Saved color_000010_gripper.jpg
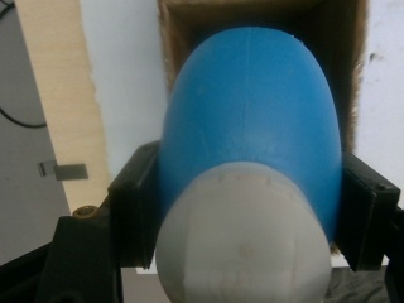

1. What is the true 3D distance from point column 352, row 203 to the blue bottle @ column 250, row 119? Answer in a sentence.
The vector from point column 352, row 203 to the blue bottle @ column 250, row 119 has a length of 38 millimetres.
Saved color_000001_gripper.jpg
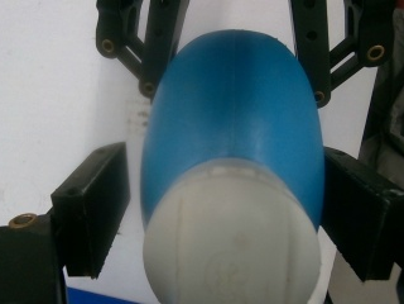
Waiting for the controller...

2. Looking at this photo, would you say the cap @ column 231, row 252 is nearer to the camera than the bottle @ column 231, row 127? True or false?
true
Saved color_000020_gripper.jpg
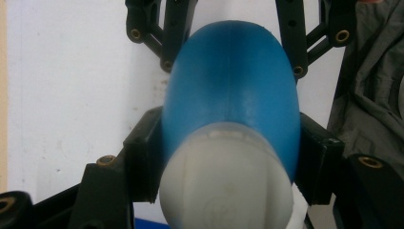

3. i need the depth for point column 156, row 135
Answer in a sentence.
The estimated depth of point column 156, row 135 from the camera is 81 millimetres.
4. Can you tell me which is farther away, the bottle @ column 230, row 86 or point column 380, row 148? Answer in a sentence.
Between the bottle @ column 230, row 86 and point column 380, row 148, the greater distance from the camera belongs to point column 380, row 148.
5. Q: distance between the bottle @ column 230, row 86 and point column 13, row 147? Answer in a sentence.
The 3D distance between the bottle @ column 230, row 86 and point column 13, row 147 comes to 435 millimetres.
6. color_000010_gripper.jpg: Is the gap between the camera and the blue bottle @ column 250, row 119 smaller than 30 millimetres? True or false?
false
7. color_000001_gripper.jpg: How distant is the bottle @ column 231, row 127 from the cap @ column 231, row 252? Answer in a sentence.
A string stretched from the cap @ column 231, row 252 to the bottle @ column 231, row 127 would measure 33 millimetres.
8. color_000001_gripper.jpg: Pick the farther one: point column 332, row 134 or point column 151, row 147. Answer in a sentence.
Comparing point column 332, row 134 with point column 151, row 147, the object at greater depth is point column 332, row 134.
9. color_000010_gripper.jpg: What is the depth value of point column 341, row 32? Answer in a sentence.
The range from the camera to point column 341, row 32 is 143 millimetres.
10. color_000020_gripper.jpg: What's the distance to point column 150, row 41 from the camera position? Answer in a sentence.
From where the picture was taken, point column 150, row 41 is about 110 millimetres away.
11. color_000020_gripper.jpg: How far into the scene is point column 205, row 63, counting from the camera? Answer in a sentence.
Measured from the camera, point column 205, row 63 is 70 millimetres away.
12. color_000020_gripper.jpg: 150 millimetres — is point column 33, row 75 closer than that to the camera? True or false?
false
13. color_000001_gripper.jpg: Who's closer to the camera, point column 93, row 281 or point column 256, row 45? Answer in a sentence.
Of point column 256, row 45 and point column 93, row 281, the one nearer the lens is point column 256, row 45.
